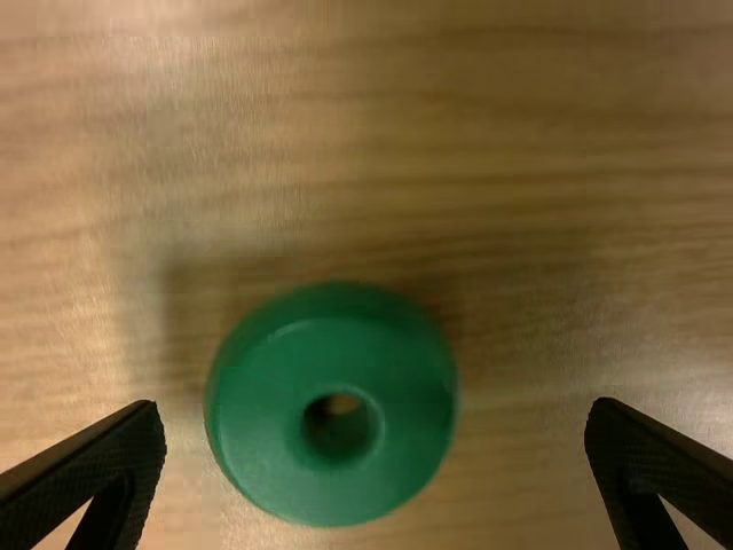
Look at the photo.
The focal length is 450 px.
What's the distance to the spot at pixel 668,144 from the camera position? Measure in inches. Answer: 4.2 in, roughly.
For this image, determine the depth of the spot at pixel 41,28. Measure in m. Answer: Depth: 0.088 m.
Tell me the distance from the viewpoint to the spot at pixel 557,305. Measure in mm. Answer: The camera is 115 mm from the spot at pixel 557,305.
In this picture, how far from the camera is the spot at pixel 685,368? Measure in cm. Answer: Looks like 12.4 cm.
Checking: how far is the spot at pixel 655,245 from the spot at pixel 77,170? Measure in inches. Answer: roughly 5.4 in
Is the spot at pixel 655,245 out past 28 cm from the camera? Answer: no
